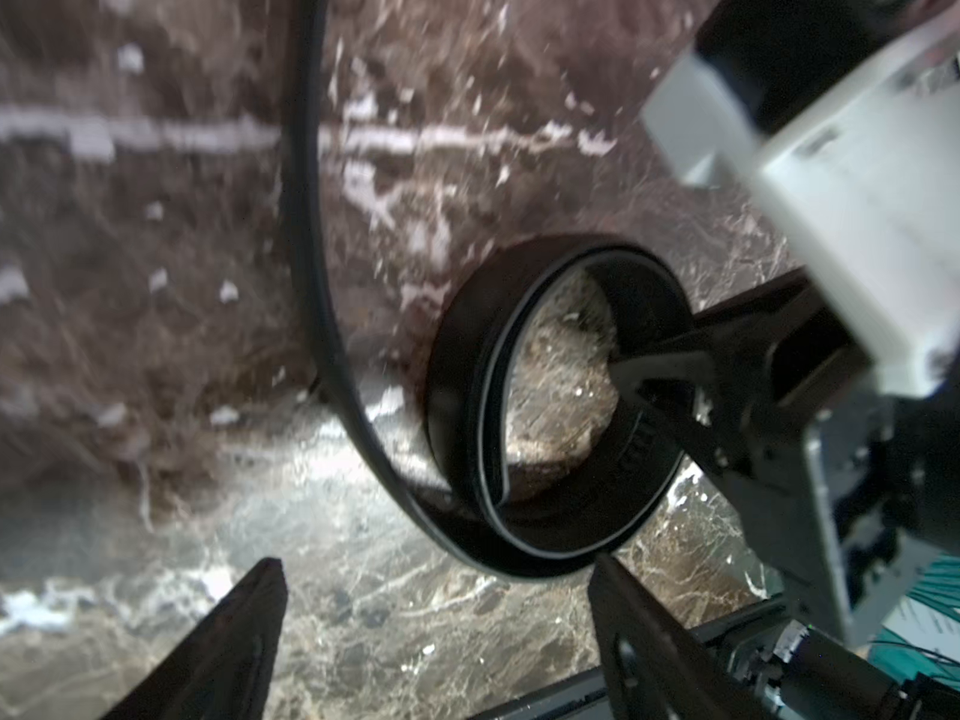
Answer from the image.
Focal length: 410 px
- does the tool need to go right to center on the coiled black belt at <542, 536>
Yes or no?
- Yes
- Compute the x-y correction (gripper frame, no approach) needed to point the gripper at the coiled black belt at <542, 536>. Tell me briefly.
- The gripper should go 4.1 cm right and 4.3 cm down.
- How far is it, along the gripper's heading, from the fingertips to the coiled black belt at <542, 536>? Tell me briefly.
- 4.8 cm in the pointing direction.
